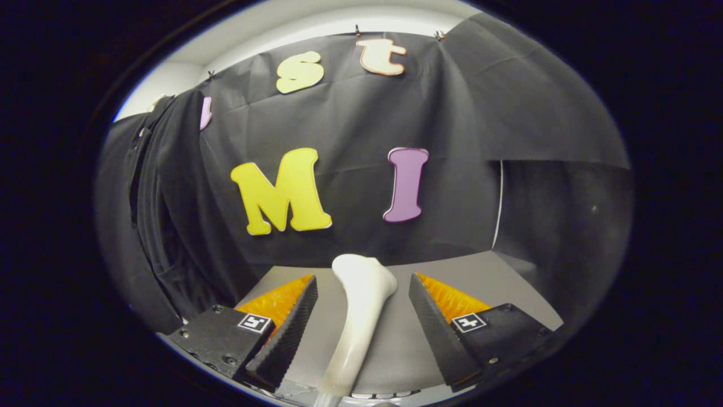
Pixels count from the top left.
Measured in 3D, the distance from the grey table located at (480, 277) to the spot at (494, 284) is thirty-five millimetres.
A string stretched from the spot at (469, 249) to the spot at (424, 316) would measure seven hundred seventeen millimetres.
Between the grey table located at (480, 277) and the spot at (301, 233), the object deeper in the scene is the spot at (301, 233).
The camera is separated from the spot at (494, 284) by two hundred thirteen millimetres.
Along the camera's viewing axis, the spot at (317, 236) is six hundred ninety-five millimetres out.
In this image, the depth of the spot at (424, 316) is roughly ninety-eight millimetres.
